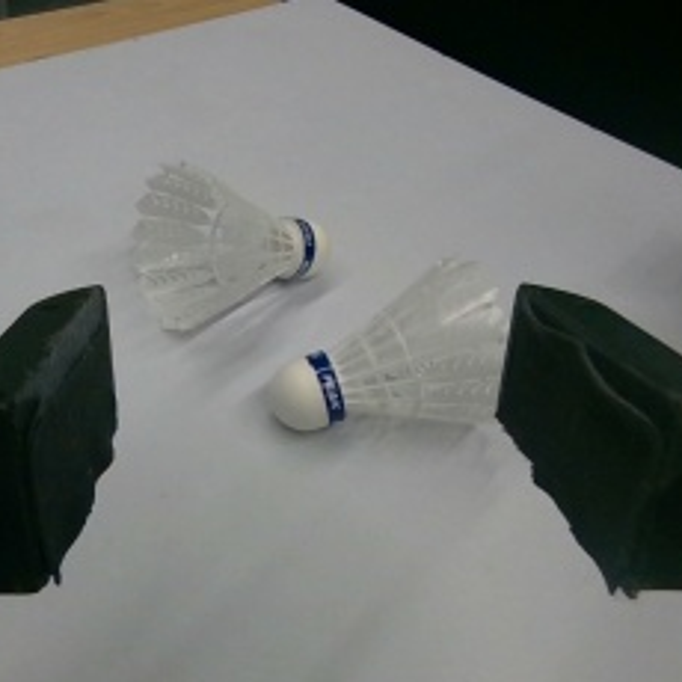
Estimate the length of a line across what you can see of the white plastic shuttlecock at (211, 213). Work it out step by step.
Actual size: about 5.6 cm
Opposite edges: (191, 168), (248, 295)
Size in pixels = sqrt((248 - 191)^2 + (295 - 168)^2) = 139 px
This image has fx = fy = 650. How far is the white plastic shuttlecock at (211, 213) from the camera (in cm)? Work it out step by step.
Depth = focal length * actual size / size in pixels = 650 * 5.6 / 139 = 26.2 cm
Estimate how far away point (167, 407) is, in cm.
23.3
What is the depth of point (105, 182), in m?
0.32
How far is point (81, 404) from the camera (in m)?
0.09
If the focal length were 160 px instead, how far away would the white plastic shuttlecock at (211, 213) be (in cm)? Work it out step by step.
Depth = focal length * actual size / size in pixels = 160 * 5.6 / 139 = 6.4 cm
